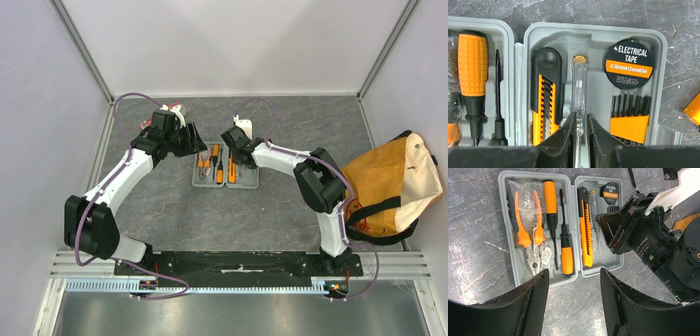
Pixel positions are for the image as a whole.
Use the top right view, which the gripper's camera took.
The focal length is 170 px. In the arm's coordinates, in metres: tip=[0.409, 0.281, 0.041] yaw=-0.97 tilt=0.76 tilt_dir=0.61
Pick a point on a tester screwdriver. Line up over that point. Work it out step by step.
Tester screwdriver: pixel (578, 79)
Going straight down, the gripper lands at: (581, 115)
Gap right in the image ≈ -0.003 m
Gap up in the image ≈ 0.033 m
Image right, in the arm's axes = (cos(yaw), sin(yaw)) = (cos(-0.97), sin(-0.97)) = (0.565, -0.825)
Image up, in the arm's axes = (-sin(yaw), cos(yaw)) = (0.825, 0.565)
Move = gap right · image right + gap up · image up = -0.003 · (0.565, -0.825) + 0.033 · (0.825, 0.565) = (0.026, 0.021) m
New position = tip + move = (0.409, 0.281) + (0.026, 0.021) = (0.435, 0.302) m
Length of the move = √(0.026² + 0.021²) = 0.033 m
Lined up before the move (within 0.02 m)? 0.033 ≥ 0.02, so no
